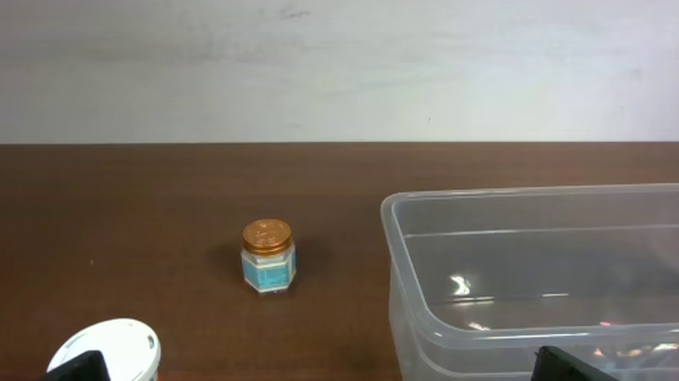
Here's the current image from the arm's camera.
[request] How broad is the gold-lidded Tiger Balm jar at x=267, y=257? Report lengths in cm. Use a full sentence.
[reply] The real-world width of the gold-lidded Tiger Balm jar at x=267, y=257 is close to 4.1 cm.
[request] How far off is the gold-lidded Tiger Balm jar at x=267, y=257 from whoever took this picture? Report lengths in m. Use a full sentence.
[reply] The range from the camera to the gold-lidded Tiger Balm jar at x=267, y=257 is 0.340 m.
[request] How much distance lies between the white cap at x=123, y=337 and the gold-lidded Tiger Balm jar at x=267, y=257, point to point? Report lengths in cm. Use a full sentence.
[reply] From the white cap at x=123, y=337 to the gold-lidded Tiger Balm jar at x=267, y=257 it is 18.1 cm.
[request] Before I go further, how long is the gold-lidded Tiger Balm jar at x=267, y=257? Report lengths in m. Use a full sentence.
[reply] The estimated length of the gold-lidded Tiger Balm jar at x=267, y=257 is 0.059 m.
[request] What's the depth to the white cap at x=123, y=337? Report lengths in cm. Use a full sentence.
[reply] The distance from the camera to the white cap at x=123, y=337 is 16.3 cm.
